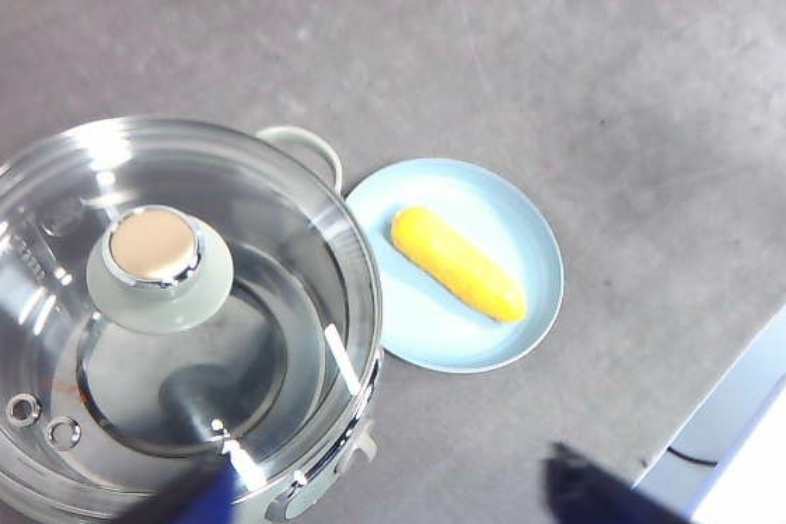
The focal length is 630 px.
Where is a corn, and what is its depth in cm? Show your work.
Location: (460, 264)
Opposite edges: (395, 214), (524, 316)
Size in the image = sqrt((524 - 395)**2 + (316 - 214)**2) = 164 px
Real size ~ 13.5 cm
Distance from the camera = focal length * real size / size in the image = 630 * 13.5 / 164 = 51.9 cm
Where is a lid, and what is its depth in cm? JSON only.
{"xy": [152, 303], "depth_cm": 31.6}
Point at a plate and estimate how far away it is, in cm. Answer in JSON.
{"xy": [418, 331], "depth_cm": 51.8}
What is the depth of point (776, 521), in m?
0.555
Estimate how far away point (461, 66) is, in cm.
64.1
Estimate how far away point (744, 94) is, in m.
0.699
